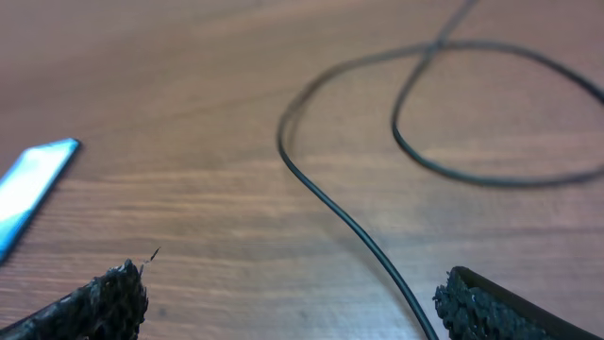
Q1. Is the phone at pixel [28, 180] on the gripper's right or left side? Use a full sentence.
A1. From the hand's current position, the phone at pixel [28, 180] is to the left.

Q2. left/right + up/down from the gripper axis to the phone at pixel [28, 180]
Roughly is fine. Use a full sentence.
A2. Aligning the claw with the phone at pixel [28, 180] in the end effector's frame takes 29 centimetres to the left and 8 centimetres down.

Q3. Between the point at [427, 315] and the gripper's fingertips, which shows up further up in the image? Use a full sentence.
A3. In the image, the gripper's fingertips appear further up.

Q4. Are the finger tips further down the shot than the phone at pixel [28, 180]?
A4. Yes.

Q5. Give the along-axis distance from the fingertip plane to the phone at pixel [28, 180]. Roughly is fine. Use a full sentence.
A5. The approach-axis offset between the TCP and the phone at pixel [28, 180] is 22 centimetres.

